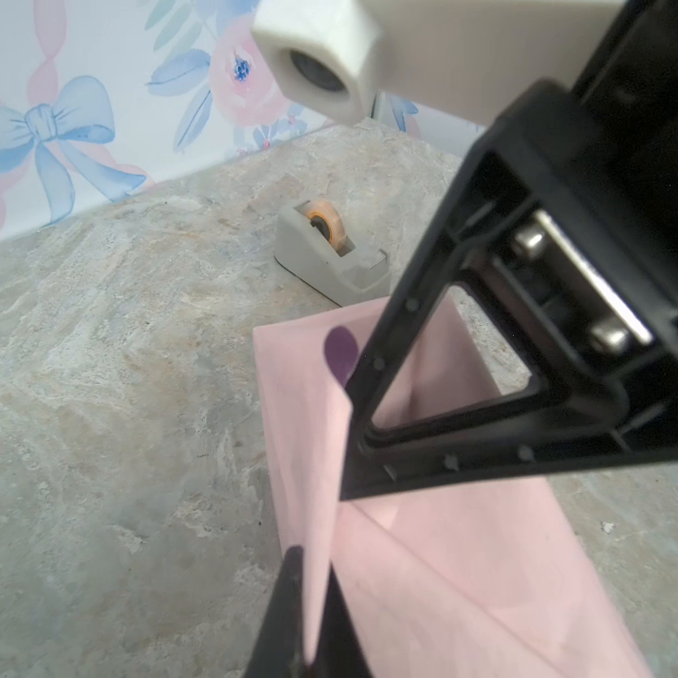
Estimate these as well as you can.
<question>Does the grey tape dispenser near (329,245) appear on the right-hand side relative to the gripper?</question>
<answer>yes</answer>
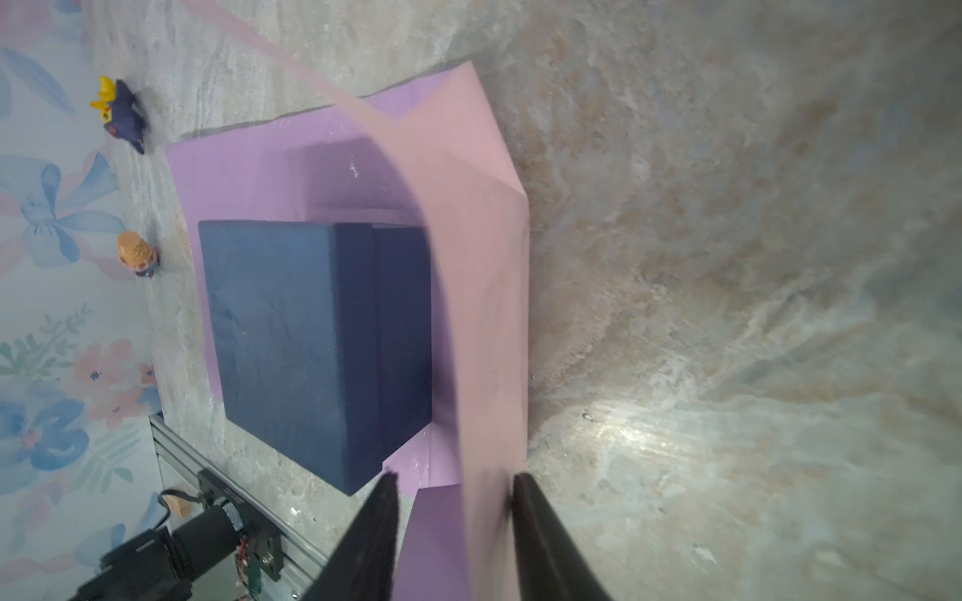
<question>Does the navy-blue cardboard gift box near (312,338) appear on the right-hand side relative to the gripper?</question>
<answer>no</answer>
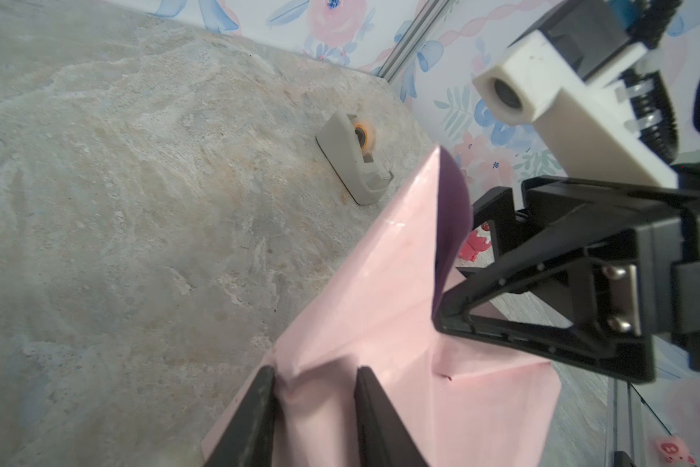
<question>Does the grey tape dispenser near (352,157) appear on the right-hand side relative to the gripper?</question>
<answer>yes</answer>
